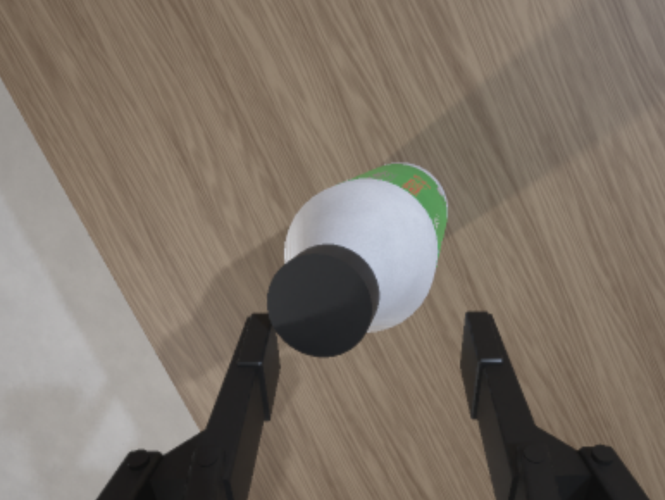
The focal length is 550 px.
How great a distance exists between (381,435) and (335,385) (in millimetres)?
46

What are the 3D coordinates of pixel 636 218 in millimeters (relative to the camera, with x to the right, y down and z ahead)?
(170, -18, 295)

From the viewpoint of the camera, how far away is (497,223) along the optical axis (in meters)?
0.314

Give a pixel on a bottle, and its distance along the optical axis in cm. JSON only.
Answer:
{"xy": [336, 280], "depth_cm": 14.8}

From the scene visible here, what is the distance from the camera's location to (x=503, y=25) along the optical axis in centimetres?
29.1

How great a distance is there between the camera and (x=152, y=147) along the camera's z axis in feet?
1.167

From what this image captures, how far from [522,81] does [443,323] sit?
14.7 cm

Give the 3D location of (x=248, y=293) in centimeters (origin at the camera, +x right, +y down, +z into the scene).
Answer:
(-5.4, 2.9, 36.2)

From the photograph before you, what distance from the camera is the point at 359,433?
0.364 meters

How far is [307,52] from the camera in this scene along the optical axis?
1.049 feet

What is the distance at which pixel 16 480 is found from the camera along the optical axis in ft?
4.354

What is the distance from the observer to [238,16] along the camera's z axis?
0.325 meters

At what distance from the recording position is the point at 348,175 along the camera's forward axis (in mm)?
329

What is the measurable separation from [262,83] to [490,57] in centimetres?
13.2
